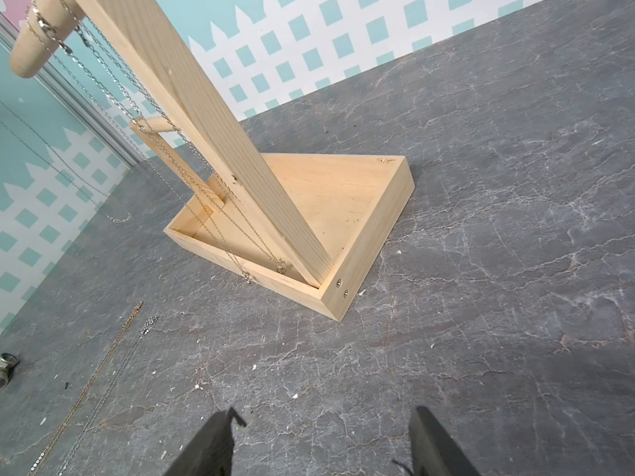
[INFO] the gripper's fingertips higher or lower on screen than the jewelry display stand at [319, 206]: lower
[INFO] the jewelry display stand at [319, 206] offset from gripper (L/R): left: 0.4 cm
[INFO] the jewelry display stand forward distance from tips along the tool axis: 29.7 cm
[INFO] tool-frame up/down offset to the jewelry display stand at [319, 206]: down: 3.0 cm
